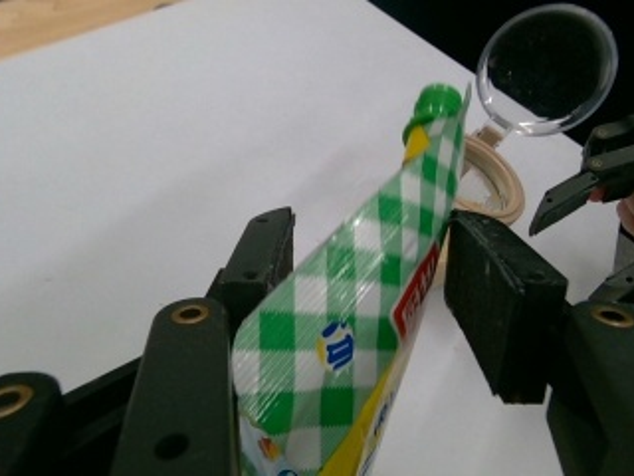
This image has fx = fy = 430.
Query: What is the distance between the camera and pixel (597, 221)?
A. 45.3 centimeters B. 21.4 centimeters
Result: A
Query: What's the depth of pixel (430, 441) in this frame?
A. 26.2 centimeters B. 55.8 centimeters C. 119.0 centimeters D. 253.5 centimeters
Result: A
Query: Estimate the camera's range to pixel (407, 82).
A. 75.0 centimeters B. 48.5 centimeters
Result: B
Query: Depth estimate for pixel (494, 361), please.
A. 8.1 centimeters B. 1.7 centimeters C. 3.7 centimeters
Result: A
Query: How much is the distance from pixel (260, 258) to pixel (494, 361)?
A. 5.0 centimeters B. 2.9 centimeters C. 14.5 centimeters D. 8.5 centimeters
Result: A
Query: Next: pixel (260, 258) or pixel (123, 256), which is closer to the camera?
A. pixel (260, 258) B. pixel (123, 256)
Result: A
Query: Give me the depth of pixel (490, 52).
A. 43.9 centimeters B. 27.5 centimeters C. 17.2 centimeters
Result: B
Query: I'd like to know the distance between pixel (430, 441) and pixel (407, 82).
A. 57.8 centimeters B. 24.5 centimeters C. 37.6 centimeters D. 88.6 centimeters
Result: C
